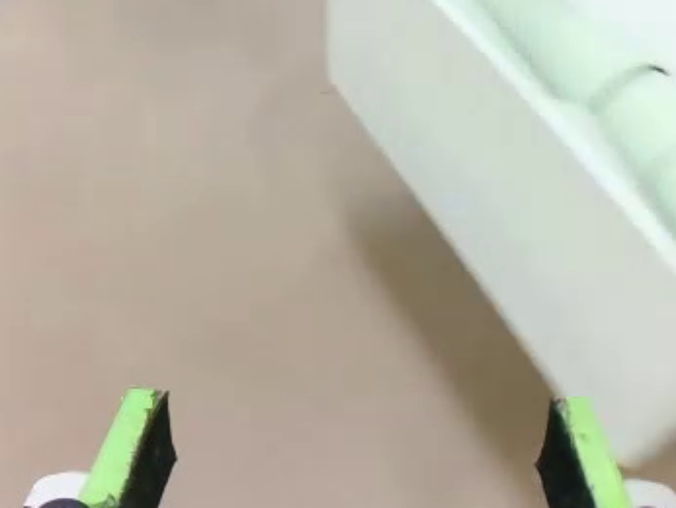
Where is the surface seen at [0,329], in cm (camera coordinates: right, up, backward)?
(-28.5, -6.7, -54.7)

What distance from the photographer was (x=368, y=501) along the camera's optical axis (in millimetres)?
471

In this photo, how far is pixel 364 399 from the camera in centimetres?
52.2

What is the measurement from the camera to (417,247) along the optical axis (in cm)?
61.8

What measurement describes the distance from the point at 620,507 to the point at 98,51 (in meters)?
0.828

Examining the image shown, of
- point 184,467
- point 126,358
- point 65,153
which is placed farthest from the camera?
point 65,153

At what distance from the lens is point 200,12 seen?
85.5 cm

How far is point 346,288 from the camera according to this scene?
0.587 metres

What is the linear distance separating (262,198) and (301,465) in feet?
0.867

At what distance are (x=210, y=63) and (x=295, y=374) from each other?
1.361 ft

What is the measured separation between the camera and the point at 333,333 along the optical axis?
1.830 ft

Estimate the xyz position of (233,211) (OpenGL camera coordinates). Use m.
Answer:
(-0.096, 0.038, -0.636)

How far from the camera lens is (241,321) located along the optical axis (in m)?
0.562

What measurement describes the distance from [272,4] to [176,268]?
43.6 cm

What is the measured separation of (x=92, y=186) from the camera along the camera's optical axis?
0.653 m

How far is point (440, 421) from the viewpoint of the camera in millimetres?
511

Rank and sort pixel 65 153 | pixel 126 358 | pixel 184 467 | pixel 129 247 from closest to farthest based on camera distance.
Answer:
pixel 184 467 → pixel 126 358 → pixel 129 247 → pixel 65 153

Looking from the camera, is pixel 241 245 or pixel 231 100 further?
pixel 231 100

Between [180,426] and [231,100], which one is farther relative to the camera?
[231,100]

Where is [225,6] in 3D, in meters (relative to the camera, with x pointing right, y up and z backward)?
(-0.145, 0.319, -0.860)

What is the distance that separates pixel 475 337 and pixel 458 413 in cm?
7.1

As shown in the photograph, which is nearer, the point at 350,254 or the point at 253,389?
the point at 253,389

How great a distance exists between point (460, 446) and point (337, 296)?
0.163m
